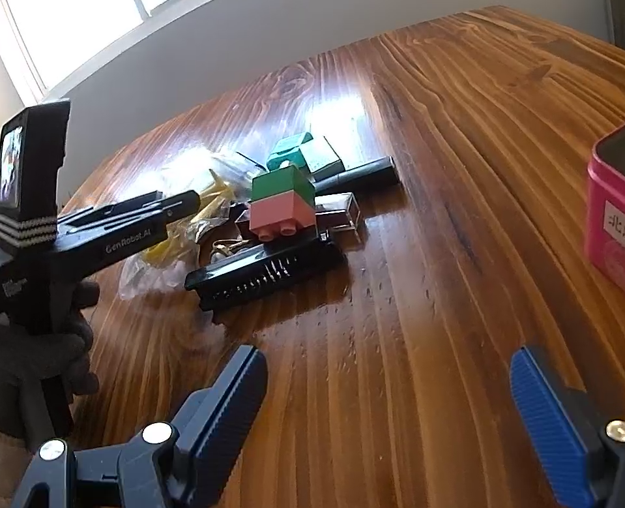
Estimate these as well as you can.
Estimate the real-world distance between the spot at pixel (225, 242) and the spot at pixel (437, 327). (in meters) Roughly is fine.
0.17 m.
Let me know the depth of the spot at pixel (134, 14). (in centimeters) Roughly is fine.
119 cm.
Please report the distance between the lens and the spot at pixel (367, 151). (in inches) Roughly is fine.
13 in.
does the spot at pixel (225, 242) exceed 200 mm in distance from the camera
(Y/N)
Y.
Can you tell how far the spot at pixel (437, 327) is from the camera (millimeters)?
185 mm.
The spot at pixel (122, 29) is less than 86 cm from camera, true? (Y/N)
N.
